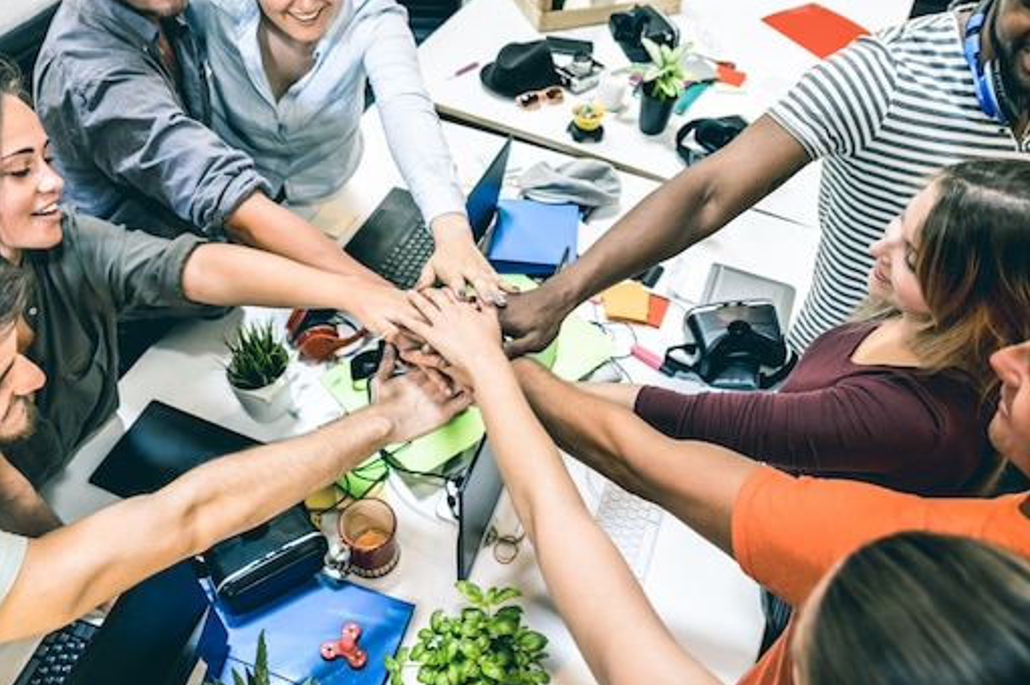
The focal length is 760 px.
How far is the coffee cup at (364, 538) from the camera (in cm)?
141.1
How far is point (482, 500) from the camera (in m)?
1.314
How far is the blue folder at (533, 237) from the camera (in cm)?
201.6
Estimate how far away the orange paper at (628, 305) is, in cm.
188.4
